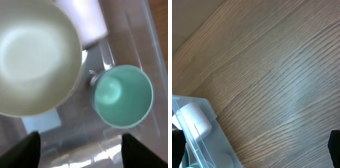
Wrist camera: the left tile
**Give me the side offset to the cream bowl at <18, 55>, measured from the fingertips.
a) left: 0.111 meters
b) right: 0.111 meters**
a

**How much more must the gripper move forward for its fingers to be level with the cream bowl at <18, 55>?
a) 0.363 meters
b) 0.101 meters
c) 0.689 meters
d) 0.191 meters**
d

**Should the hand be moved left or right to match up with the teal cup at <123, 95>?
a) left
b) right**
b

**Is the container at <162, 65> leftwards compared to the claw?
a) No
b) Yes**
a

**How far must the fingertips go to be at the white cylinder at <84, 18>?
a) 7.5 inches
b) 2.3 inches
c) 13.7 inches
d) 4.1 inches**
a

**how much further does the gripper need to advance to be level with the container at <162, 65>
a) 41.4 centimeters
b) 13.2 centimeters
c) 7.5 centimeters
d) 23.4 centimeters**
d

